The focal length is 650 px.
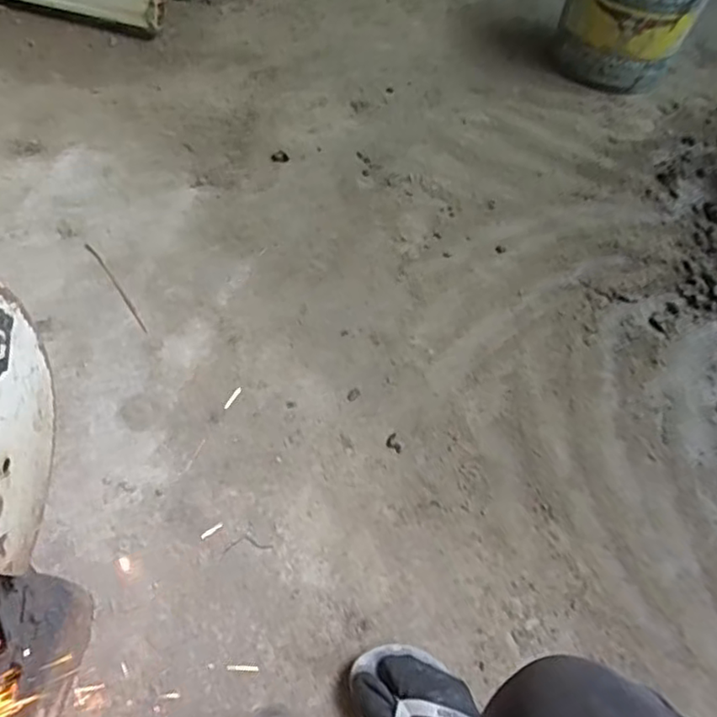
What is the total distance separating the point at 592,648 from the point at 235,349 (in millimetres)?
590

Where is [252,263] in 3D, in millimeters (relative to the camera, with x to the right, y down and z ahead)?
(-175, -156, 1051)

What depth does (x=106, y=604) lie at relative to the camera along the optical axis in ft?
2.431

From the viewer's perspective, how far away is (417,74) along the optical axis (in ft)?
4.569

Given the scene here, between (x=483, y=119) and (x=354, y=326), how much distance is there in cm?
59.3

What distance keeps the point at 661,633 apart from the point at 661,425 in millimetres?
293

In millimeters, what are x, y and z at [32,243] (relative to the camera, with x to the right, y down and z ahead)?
(-529, -186, 1025)

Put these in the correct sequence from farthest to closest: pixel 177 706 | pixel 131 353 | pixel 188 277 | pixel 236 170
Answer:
pixel 236 170
pixel 188 277
pixel 131 353
pixel 177 706

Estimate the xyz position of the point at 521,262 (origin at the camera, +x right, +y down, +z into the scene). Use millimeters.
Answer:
(278, -166, 1114)

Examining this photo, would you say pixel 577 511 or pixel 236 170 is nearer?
pixel 577 511

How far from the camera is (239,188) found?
3.793 ft

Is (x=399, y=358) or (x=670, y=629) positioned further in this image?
(x=399, y=358)

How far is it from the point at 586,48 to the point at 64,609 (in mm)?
1431

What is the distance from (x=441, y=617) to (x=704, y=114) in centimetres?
122.9

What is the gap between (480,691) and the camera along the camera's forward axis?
74.0 centimetres

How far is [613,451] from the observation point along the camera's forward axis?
927mm

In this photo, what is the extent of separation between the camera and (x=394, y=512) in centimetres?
83.7

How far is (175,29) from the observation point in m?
1.420

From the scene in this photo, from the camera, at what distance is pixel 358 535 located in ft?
2.680

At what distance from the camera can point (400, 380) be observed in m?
0.950

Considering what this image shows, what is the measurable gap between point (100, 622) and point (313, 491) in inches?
11.13

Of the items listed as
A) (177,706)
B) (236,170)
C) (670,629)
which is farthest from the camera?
(236,170)

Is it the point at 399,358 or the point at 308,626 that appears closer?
the point at 308,626
